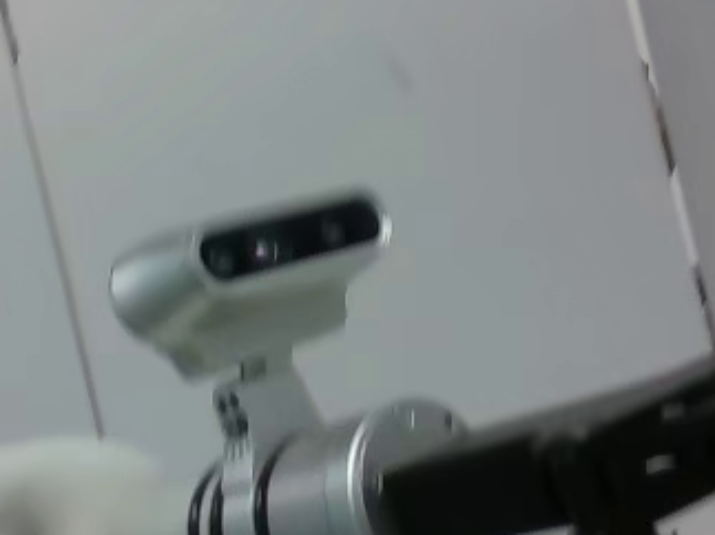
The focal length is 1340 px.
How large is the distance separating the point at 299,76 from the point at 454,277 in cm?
17.2

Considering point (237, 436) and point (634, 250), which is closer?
point (237, 436)

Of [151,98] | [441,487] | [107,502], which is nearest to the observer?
[441,487]

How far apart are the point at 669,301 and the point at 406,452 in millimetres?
577

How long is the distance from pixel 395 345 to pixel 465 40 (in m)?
0.21

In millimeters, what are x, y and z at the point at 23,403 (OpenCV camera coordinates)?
(-214, 87, 846)

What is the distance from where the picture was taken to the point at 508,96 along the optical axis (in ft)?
3.06

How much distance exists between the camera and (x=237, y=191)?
2.879 feet

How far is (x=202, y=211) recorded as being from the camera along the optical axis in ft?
2.86

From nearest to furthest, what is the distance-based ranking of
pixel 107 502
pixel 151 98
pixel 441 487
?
pixel 441 487 → pixel 107 502 → pixel 151 98

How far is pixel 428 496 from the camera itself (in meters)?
0.41

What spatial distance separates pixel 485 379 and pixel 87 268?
0.922 ft

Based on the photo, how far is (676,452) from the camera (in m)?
0.38

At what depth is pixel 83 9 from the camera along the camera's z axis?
852mm

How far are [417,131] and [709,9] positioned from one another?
0.20 m

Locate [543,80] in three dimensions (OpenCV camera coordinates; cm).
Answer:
(12.7, -12.9, 93.9)

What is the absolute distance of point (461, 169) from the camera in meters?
0.92

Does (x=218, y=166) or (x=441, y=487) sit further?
(x=218, y=166)

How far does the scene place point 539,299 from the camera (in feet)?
3.07

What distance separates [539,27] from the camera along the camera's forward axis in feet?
3.08

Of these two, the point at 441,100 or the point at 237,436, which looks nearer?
the point at 237,436

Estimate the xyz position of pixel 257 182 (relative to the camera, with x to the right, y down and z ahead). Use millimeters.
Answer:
(-66, -56, 881)

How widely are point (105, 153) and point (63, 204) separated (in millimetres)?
43
